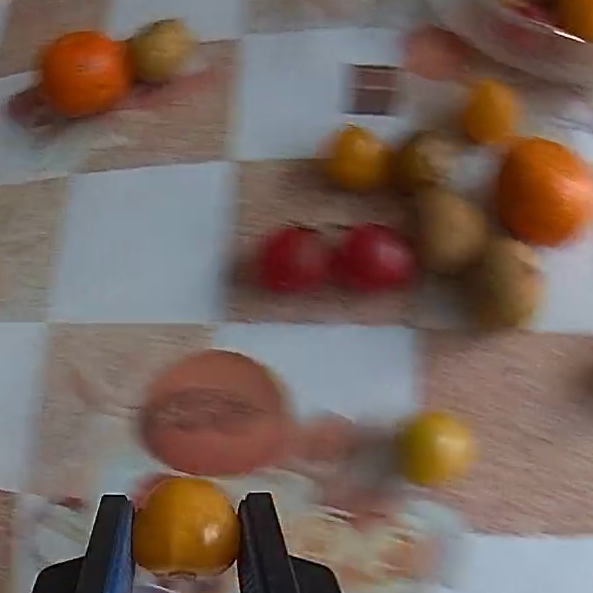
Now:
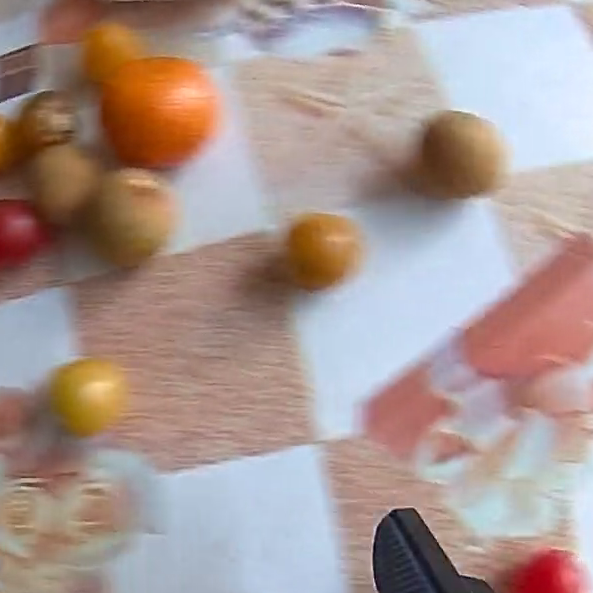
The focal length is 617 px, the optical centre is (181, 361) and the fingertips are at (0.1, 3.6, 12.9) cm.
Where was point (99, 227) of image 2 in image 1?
[481, 288]
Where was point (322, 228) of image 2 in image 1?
out of view
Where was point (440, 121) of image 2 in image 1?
out of view
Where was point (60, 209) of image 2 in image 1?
[445, 257]
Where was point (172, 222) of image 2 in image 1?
[536, 303]
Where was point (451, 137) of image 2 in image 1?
out of view
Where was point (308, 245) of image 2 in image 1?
out of view
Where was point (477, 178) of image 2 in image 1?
out of view
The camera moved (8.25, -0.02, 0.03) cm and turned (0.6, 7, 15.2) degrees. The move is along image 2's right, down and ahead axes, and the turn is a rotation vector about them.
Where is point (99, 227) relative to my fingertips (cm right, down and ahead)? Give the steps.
Same point in image 1: (481, 288)
Lens distortion: too large to triangulate
Estimated depth ≈ 16.9 cm
Right of the camera = (x − centre x) × depth ÷ focal length = (99 − 181) × 16.9 ÷ 617 = -2.2 cm
Down from the camera = (y − centre y) × depth ÷ focal length = (227 − 361) × 16.9 ÷ 617 = -3.7 cm
Offset = (right, down, depth) − fingertips = (-2.2, -3.7, 16.9) − (0.1, 3.6, 12.9) = (-2.3, -7.3, 4.0) cm
Between the fingers? no
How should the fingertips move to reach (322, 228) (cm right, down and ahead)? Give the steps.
Same point in image 1: out of view, so can't triangulate
Estimated depth ≈ 15.6 cm
Right of the camera ≈ 3.7 cm
Down from the camera ≈ -3.5 cm
Offset = (right, down, depth) − fingertips = (3.7, -3.5, 15.6) − (0.1, 3.6, 12.9) = (3.6, -7.1, 2.7) cm
Between the fingers? no
